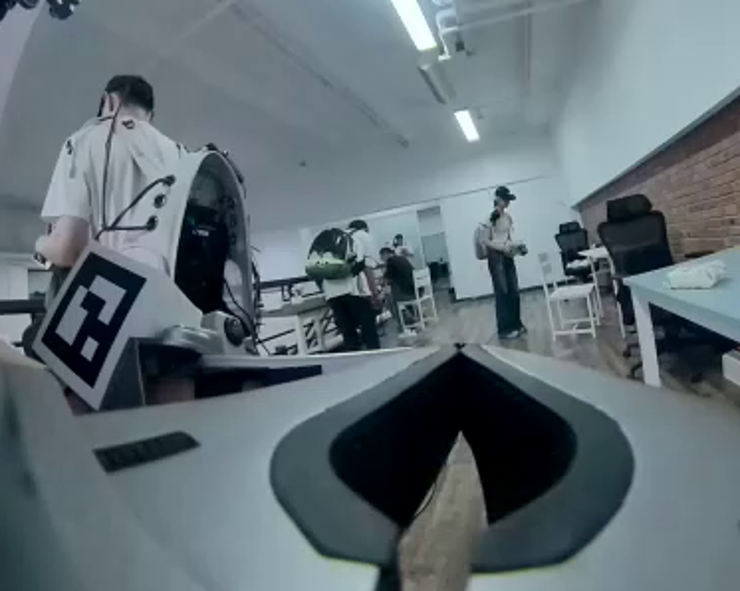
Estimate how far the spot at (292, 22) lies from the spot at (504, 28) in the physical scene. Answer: 2.17 metres
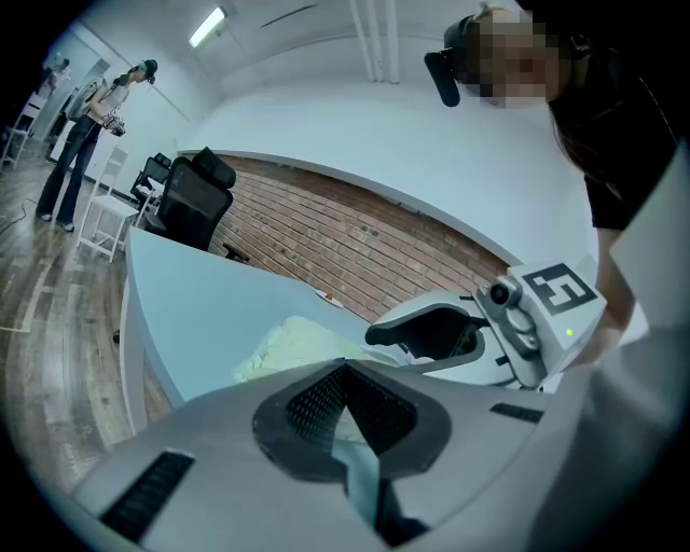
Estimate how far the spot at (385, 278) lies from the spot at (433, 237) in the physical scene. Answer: 0.36 metres
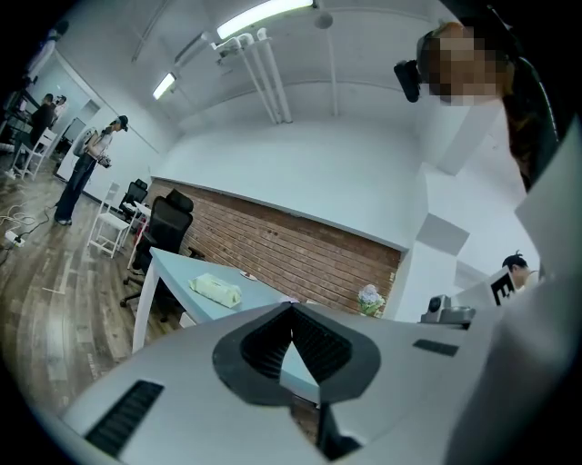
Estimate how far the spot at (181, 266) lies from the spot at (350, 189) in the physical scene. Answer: 1.29 metres
